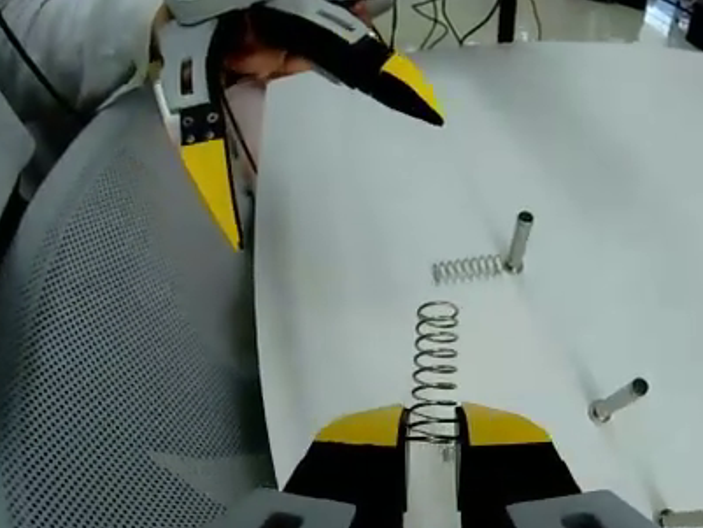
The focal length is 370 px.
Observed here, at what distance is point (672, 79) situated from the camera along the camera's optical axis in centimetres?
42.4

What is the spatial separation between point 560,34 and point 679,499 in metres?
3.395

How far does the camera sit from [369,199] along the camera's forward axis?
340 mm

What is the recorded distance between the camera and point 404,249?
11.77 inches

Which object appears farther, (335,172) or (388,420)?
(335,172)

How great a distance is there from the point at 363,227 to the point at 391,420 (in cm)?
23.2

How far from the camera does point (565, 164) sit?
0.328m

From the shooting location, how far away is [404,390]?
0.761ft

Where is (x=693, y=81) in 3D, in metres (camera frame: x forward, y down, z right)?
(0.421, -0.358, 0.644)

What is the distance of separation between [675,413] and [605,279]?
0.407 ft

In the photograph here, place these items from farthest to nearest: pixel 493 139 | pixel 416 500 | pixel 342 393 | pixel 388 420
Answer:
pixel 493 139 > pixel 342 393 > pixel 416 500 > pixel 388 420

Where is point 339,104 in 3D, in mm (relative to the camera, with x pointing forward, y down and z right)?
(456, -207, -22)

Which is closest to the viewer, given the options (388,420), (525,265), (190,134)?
(388,420)

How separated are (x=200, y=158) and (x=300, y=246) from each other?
0.553 ft

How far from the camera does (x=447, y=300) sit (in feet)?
0.869

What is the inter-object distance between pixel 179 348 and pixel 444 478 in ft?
0.638

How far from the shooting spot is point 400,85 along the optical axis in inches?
7.12

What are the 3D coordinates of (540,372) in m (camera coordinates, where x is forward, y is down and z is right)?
(0.218, 0.075, 0.124)

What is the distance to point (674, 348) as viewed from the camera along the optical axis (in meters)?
0.197

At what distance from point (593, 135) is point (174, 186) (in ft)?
1.466

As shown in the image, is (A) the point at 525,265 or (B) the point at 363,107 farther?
(B) the point at 363,107

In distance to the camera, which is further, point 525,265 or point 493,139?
point 493,139

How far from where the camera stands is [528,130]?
36.8cm
